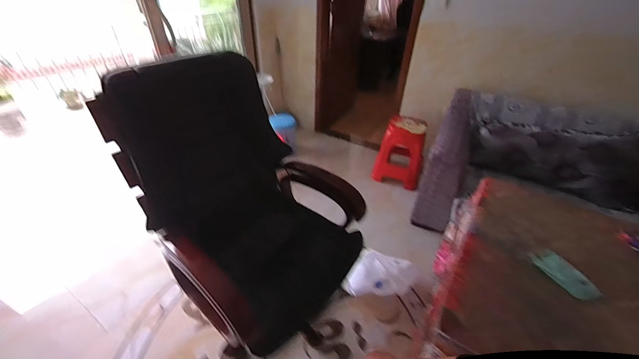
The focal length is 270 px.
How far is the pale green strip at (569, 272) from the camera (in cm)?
88.6
